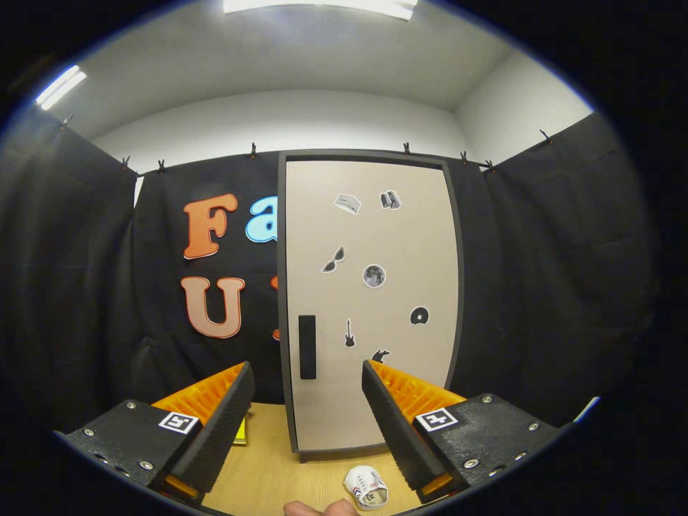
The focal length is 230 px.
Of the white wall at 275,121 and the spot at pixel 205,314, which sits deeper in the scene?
white wall at 275,121

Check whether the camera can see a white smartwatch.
no

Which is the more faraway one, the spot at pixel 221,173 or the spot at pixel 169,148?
spot at pixel 169,148

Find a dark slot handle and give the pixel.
307,347

